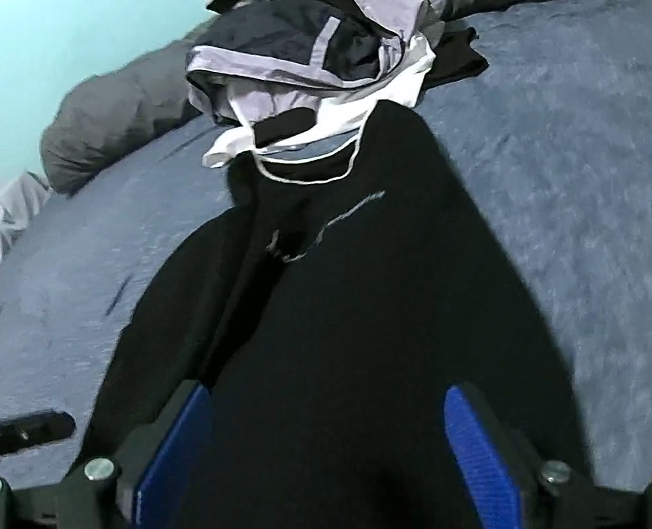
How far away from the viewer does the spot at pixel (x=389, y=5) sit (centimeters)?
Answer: Roughly 54.2 centimeters.
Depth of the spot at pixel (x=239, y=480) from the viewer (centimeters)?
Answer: Estimated at 19.8 centimeters.
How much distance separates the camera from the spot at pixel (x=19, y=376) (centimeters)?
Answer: Somewhere near 45.1 centimeters.
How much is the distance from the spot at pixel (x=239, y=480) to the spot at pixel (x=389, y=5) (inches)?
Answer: Roughly 25.2 inches in a straight line.
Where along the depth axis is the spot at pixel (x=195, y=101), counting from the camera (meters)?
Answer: The spot at pixel (x=195, y=101) sits about 0.697 meters away.
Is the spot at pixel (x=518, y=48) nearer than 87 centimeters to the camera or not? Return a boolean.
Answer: True
